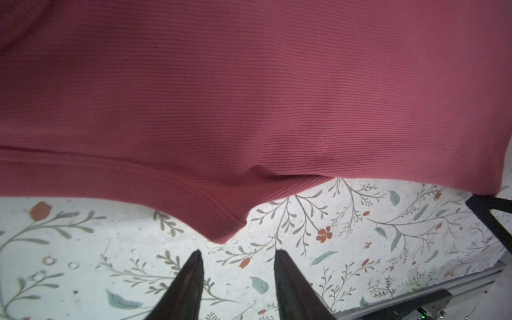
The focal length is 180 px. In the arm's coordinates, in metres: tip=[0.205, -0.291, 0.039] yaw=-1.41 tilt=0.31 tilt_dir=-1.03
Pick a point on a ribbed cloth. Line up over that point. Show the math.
Ribbed cloth: at (191, 108)
Where the gripper would land: (232, 237)
Offset right in the image ~ -0.018 m
Offset up in the image ~ 0.072 m
Image right, in the arm's axes = (cos(yaw), sin(yaw)) = (cos(-1.41), sin(-1.41)) = (0.160, -0.987)
Image up, in the arm's axes = (-sin(yaw), cos(yaw)) = (0.987, 0.160)
Move = offset right * image right + offset up * image up = -0.018 * (0.160, -0.987) + 0.072 * (0.987, 0.160) = (0.068, 0.029) m
Goal = tip + move = (0.205, -0.291) + (0.068, 0.029) = (0.273, -0.262) m
Length of the move = sqrt(0.068**2 + 0.029**2) = 0.074 m
Already lined up (within 0.02 m)? 0.074 >= 0.02, so no
